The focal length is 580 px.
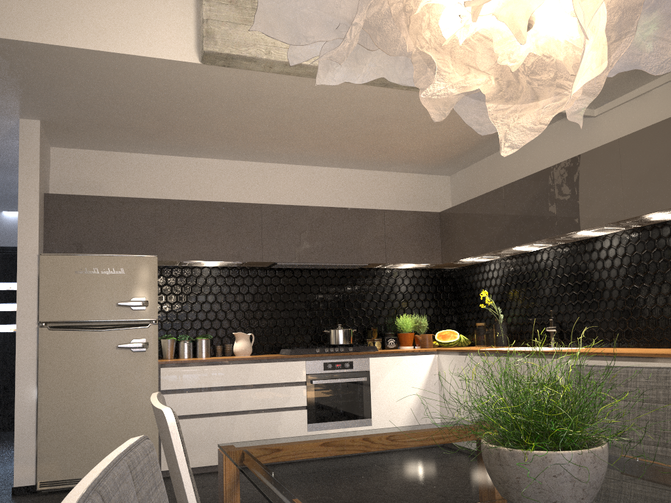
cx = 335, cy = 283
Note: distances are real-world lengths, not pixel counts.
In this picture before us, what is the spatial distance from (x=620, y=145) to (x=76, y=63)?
11.2 feet

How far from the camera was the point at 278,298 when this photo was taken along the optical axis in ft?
18.0

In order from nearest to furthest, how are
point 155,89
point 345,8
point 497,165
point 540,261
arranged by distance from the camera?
point 345,8 < point 155,89 < point 540,261 < point 497,165

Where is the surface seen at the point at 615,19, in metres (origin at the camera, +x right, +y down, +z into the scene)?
(0.63, -0.59, 1.31)

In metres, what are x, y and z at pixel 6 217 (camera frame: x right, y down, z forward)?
(-4.11, -0.83, 7.25)

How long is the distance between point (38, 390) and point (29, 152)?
1750mm

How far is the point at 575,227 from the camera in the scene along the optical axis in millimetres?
4068

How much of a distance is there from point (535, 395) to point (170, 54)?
10.4 ft

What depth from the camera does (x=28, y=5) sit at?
324 centimetres

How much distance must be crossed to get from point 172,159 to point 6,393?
4.05 m

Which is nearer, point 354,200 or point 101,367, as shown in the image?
point 101,367

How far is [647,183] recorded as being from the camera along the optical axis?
138 inches

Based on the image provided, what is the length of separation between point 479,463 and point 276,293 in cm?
417

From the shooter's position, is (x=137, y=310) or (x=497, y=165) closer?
(x=137, y=310)

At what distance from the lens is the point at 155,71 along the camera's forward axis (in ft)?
11.9

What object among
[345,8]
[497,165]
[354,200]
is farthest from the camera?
[354,200]

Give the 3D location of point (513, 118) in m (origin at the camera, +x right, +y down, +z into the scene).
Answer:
(0.43, -0.39, 1.39)

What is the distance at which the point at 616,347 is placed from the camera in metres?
4.15

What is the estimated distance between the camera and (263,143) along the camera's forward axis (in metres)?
5.03

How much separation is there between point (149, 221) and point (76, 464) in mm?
1953

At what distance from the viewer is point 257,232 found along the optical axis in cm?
514

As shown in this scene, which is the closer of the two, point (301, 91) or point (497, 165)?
point (301, 91)

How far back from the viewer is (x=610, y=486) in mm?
1195
